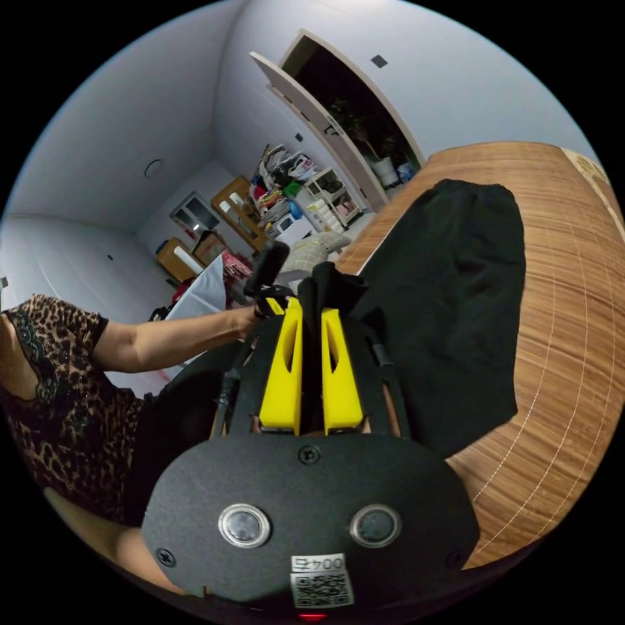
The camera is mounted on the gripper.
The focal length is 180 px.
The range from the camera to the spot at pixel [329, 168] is 221.1 centimetres.
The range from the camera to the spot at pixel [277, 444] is 4.7 centimetres.
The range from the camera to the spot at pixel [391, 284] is 34.0 centimetres.
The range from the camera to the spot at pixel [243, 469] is 4.0 centimetres.
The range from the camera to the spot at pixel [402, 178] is 260.2 centimetres.
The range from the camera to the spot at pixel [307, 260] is 99.3 centimetres.
